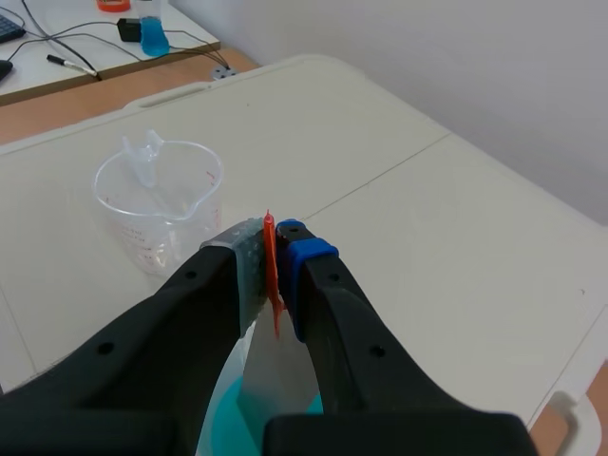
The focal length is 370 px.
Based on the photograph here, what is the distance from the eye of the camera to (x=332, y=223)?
388mm

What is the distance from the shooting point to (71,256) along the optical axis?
32.6 centimetres

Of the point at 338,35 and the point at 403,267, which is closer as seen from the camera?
the point at 403,267

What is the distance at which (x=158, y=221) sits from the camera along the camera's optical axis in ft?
0.83

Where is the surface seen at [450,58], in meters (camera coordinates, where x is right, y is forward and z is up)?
(0.232, 0.605, 0.275)

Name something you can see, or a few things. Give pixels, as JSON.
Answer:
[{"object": "orange handle", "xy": [272, 276]}]

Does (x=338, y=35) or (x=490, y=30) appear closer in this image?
(x=490, y=30)

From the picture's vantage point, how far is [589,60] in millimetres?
475

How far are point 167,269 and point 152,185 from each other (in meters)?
0.08

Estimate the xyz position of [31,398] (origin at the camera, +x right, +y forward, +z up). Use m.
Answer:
(-0.039, 0.052, -0.025)

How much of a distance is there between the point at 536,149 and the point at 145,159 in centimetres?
55.9

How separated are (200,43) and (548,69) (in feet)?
2.80

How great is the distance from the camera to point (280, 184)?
0.42 m

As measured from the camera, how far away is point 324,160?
45.1 cm

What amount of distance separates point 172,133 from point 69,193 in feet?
0.44

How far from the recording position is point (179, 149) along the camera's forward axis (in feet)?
1.02

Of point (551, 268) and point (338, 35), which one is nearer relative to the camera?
point (551, 268)

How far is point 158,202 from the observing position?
336mm
